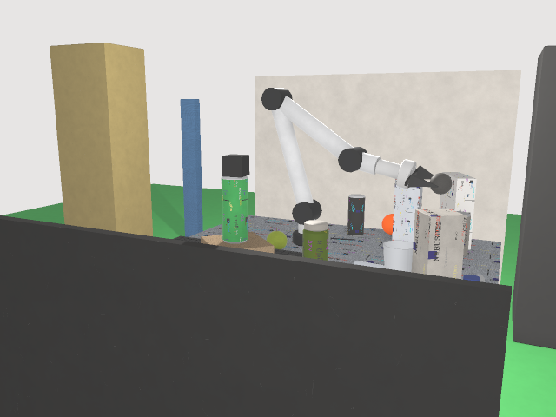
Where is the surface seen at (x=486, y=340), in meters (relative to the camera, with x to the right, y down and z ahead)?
(0.245, 0.154, 0.576)

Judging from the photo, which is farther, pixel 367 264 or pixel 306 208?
pixel 306 208

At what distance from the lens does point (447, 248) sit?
97.9 centimetres

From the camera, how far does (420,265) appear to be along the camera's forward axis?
1.011 metres

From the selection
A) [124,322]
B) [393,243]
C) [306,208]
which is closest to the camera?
[124,322]

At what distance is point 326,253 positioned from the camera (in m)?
1.150

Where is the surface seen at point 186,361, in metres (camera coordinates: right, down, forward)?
(-0.145, 0.242, 0.779)

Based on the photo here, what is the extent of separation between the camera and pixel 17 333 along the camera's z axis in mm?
946

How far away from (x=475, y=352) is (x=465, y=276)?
0.359 meters

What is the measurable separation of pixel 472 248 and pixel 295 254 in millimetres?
550

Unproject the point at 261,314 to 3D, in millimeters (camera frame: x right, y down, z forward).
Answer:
(-24, 152, 703)

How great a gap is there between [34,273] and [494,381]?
2.526 ft

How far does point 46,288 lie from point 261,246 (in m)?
0.397

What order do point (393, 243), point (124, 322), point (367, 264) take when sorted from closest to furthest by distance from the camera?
point (124, 322)
point (393, 243)
point (367, 264)

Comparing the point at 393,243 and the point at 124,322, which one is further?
the point at 393,243

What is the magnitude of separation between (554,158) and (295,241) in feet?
4.525

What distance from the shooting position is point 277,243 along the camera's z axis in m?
1.410

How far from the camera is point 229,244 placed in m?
0.977

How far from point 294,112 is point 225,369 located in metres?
0.872

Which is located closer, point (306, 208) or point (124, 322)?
point (124, 322)

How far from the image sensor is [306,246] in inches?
45.10

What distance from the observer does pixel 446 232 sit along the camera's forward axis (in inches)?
38.26

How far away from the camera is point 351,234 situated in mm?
1590
